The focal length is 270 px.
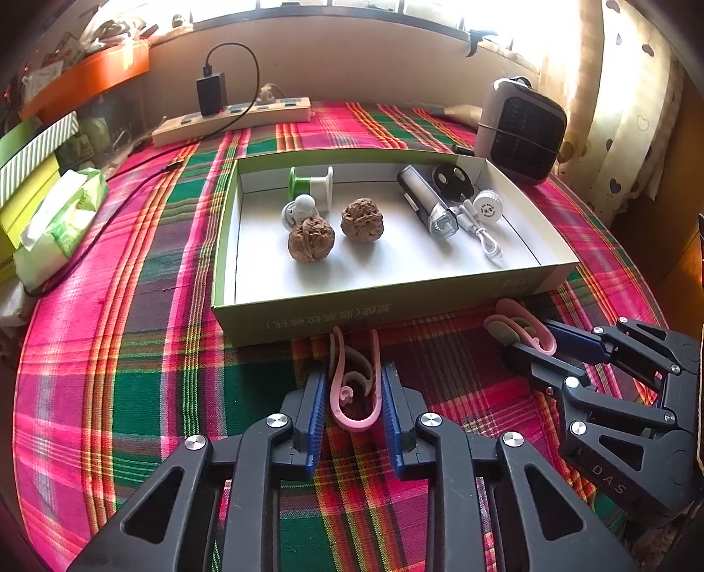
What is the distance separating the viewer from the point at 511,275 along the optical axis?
0.447ft

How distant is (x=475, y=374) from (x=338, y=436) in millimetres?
80

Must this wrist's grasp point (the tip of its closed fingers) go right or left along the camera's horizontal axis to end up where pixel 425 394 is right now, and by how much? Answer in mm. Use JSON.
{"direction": "right", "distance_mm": 37}

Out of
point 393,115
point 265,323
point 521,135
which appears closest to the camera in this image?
point 265,323

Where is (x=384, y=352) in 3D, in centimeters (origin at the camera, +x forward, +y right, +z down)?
(13.8, 1.7, 2.8)

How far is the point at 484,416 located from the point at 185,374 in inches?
6.20

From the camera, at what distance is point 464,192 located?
0.22 meters

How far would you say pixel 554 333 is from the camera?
13.1 cm

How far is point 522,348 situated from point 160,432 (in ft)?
0.64

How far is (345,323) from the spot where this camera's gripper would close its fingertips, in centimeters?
2.3

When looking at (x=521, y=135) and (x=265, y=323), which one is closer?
(x=265, y=323)

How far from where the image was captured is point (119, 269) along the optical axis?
0.499 ft

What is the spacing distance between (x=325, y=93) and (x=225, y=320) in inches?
20.66

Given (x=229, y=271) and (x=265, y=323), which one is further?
(x=229, y=271)

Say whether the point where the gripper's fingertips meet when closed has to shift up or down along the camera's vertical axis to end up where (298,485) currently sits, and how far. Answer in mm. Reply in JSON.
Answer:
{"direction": "down", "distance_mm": 46}

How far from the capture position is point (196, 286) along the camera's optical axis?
0.492ft

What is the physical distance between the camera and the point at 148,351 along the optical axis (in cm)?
12.2

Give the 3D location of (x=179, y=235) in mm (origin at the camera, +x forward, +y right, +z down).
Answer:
(177, -134, -50)

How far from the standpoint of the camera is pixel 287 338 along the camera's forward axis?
13.1 centimetres

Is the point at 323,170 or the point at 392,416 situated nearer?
the point at 392,416

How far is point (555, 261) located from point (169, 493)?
263 mm

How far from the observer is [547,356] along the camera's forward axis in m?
0.11

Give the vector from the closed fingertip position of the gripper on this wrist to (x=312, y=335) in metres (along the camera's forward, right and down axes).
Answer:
(0.004, -0.019, -0.017)

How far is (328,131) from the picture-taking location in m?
0.31

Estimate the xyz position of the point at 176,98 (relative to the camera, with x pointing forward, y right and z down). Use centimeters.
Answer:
(34.3, -35.1, -40.3)

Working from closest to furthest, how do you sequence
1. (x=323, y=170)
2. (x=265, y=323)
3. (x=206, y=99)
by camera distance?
(x=265, y=323)
(x=323, y=170)
(x=206, y=99)

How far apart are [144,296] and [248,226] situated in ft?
0.29
